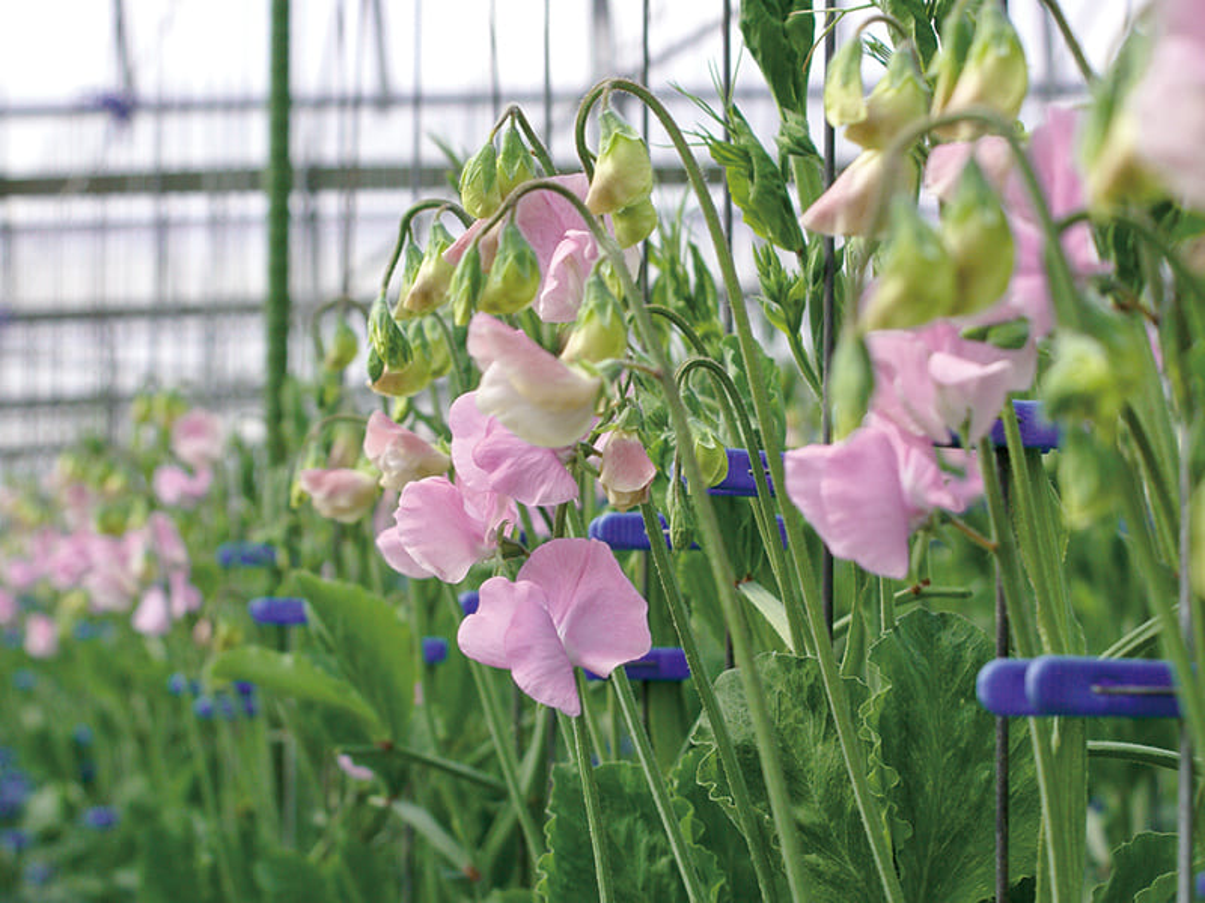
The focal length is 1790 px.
how far away is the out-of-focus pink flower @ (875, 492) from the blue plastic clip @ (1077, 688)
In cm, please. Round it. Use a full sentence.
Measured point to point, the blue plastic clip @ (1077, 688) and the out-of-focus pink flower @ (875, 492) are 6 cm apart.
Could you estimate how far the green flower bud @ (976, 243) is from the camera, in cm? Round it. Use a full sentence.
Looking through the camera, the green flower bud @ (976, 243) is about 34 cm away.
If I'm looking through this camera, how far away is the blue plastic clip @ (1077, 688), in cm? Round it. Use a full sentence.
The blue plastic clip @ (1077, 688) has a depth from the camera of 40 cm.
